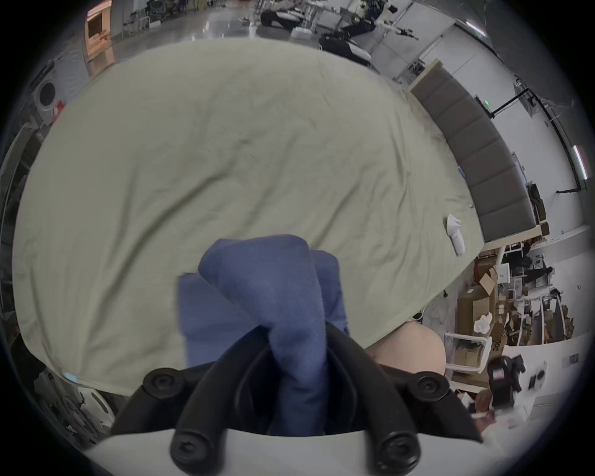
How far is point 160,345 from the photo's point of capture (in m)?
0.154

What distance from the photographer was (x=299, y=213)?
26.3 cm

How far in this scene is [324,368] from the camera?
6.6 cm

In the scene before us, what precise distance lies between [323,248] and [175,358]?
0.868 ft

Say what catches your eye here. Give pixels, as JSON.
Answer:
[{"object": "blue cloth", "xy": [273, 289]}]

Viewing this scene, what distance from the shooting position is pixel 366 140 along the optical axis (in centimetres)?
37.6

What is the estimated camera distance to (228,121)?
264mm

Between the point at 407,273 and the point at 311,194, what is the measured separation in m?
0.254

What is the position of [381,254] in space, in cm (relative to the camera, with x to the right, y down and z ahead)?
(15.3, 3.0, 30.0)

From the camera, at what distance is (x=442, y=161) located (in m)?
0.572

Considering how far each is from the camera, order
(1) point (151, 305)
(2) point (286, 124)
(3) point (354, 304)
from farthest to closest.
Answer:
1. (2) point (286, 124)
2. (3) point (354, 304)
3. (1) point (151, 305)

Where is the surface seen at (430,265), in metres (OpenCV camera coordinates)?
(0.332, 0.067, 0.357)

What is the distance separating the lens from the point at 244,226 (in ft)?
0.759

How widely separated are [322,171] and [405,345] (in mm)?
353

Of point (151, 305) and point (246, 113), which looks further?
point (246, 113)

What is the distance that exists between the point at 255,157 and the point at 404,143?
50.0cm

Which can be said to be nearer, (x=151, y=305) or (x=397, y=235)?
(x=151, y=305)

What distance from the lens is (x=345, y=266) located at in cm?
26.7
